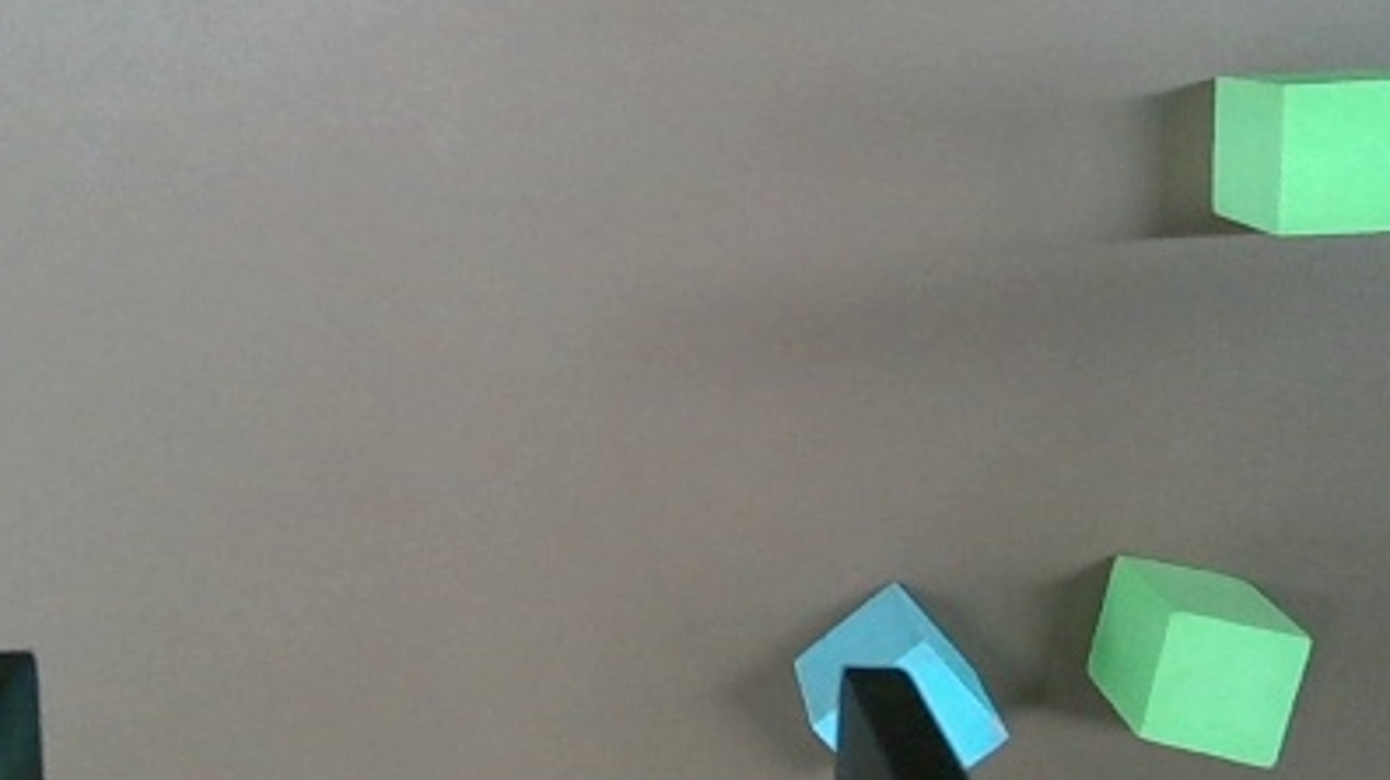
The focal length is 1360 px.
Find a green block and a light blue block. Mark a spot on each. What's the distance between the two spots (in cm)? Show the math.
Green block: at (1195, 659), depth ≈ 56.2 cm
Light blue block: at (891, 634), depth ≈ 58.7 cm
Difference in the image plane ≈ 12.1 cm
Depth difference = 58.7 - 56.2 = 2.5 cm
Straight-line distance = √(difference in the image plane² + depth difference²) = √(12.1² + 2.5²) = 12.4 cm
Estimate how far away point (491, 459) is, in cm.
62.2
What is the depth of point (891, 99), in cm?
58.8
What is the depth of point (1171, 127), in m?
0.585
